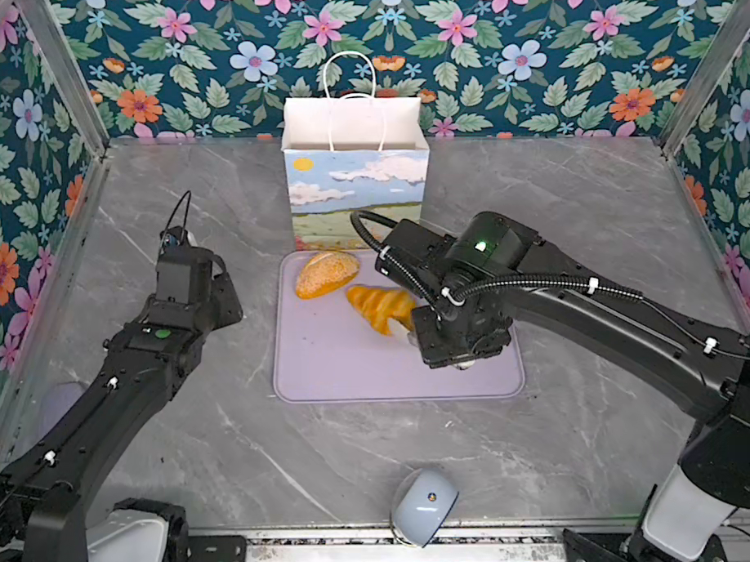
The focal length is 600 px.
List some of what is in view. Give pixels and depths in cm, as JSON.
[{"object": "grey computer mouse", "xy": [424, 500], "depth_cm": 72.6}]
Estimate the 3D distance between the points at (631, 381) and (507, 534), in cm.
30.1
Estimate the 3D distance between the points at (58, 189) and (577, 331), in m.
0.998
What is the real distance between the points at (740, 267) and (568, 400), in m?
0.444
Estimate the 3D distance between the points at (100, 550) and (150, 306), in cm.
23.9
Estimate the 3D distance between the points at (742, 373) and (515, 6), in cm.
75.6
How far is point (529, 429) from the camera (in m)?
0.873
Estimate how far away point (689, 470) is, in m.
0.490
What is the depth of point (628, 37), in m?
1.081
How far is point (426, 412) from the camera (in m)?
0.886
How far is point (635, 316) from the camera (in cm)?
47.5
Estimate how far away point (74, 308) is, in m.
1.001
